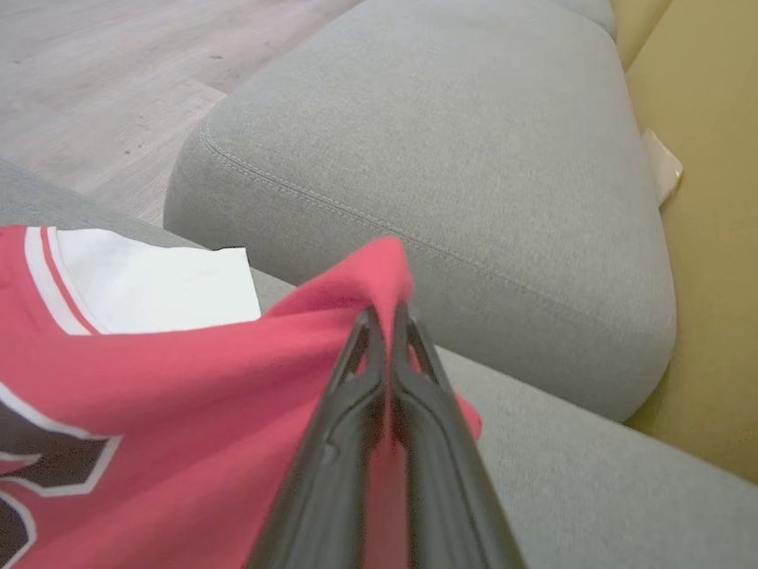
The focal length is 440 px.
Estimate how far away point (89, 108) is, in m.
0.919
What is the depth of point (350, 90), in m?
0.502
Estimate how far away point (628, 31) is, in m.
1.219
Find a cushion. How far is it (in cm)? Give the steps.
Pixel: (431, 129)
Edge pixels: (260, 73), (663, 244)
Size in pixels = √((663 − 260)² + (244 − 73)²) = 438 px
Real size ≈ 50.7 cm
Depth = focal length × real size ÷ size in pixels = 440 × 50.7 ÷ 438 = 50.9 cm
